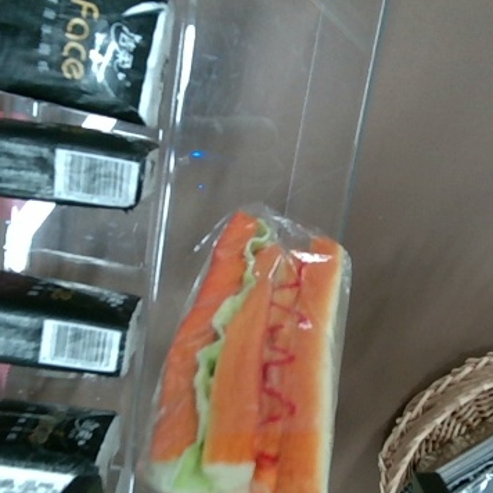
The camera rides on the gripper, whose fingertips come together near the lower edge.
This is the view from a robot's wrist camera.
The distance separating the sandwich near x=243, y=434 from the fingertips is 32 millimeters.
